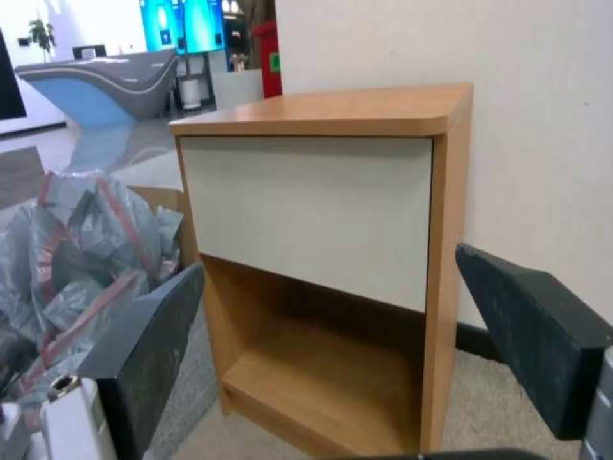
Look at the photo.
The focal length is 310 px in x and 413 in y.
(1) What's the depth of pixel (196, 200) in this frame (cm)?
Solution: Pixel (196, 200) sits about 50.9cm away.
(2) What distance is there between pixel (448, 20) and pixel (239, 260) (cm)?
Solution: Roughly 49.0cm.
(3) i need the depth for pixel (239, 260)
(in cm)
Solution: Roughly 50.1cm from the viewpoint.
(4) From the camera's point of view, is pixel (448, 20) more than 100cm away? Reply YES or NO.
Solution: NO
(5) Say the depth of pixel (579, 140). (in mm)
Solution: Pixel (579, 140) sits about 521mm away.
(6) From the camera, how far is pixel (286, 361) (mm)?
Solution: 647mm from the camera.
